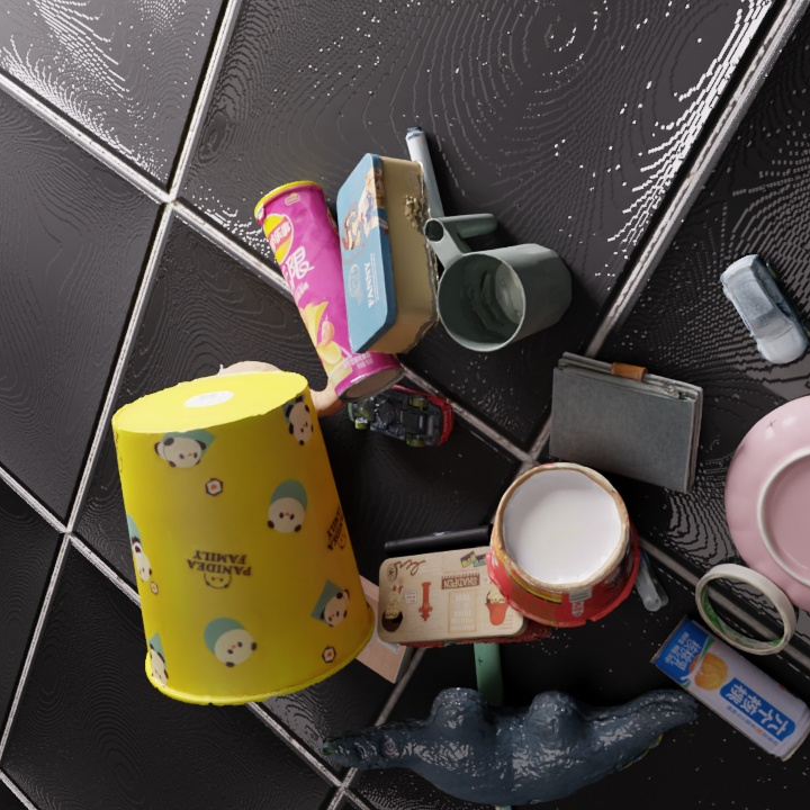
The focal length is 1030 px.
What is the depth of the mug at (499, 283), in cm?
89.5
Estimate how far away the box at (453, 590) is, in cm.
100.7
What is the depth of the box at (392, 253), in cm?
92.7
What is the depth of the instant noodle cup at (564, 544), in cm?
88.4
